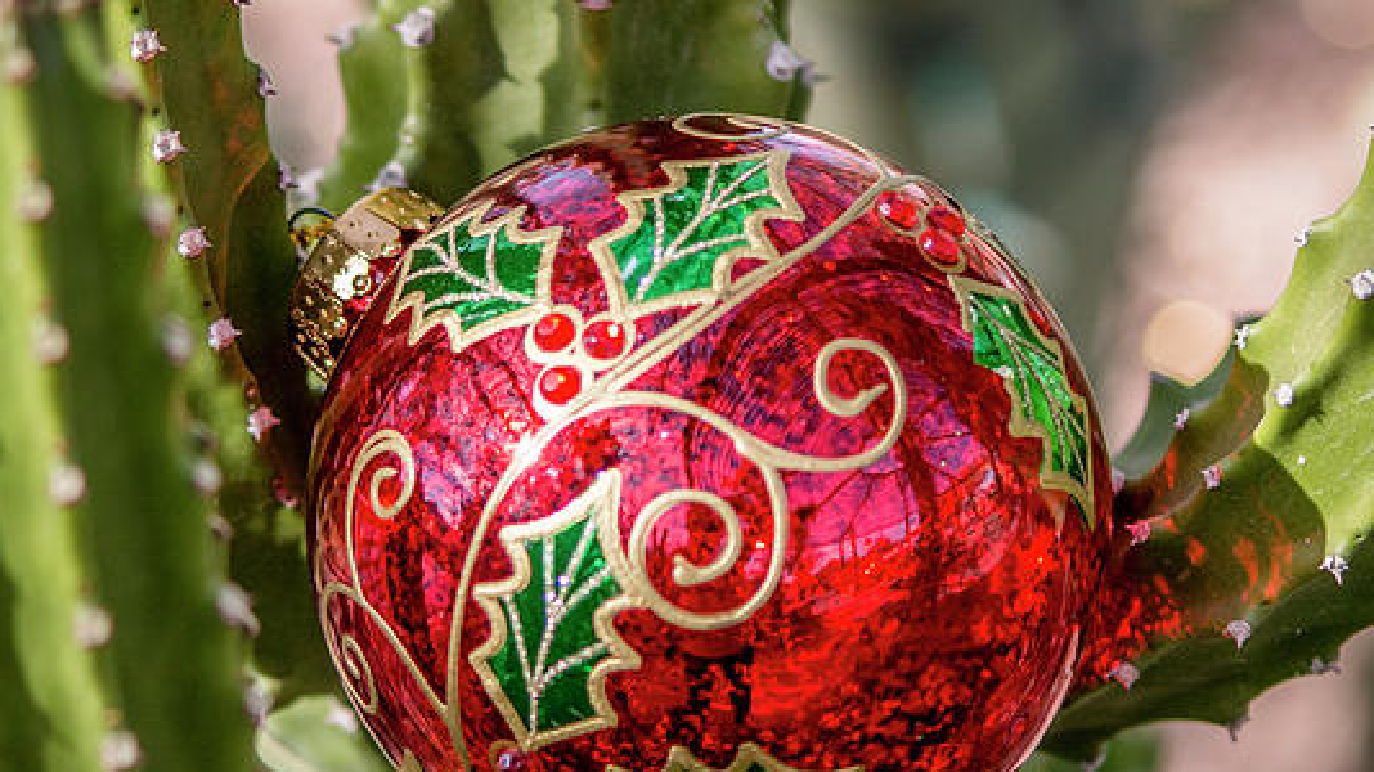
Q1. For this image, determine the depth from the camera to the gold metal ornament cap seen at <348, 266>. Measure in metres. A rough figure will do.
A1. 0.36

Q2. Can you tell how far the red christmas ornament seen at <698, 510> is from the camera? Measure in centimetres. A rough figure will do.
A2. 31

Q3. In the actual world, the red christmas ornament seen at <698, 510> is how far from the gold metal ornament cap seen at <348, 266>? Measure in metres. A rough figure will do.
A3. 0.06

